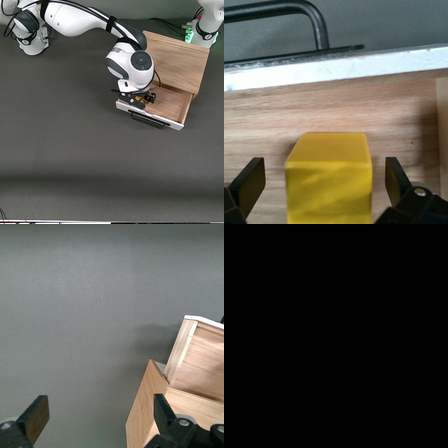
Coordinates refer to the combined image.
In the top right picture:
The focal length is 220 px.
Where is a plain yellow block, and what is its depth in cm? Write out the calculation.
Location: (328, 179)
Edge pixels: (285, 178), (372, 178)
Size in the image = 372 − 285 = 87 px
Real size ≈ 5.0 cm
Distance = focal length × real size / size in the image = 220 × 5.0 / 87 = 12.6 cm
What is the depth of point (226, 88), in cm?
9.7
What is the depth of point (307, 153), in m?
0.136
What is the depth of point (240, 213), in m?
0.086
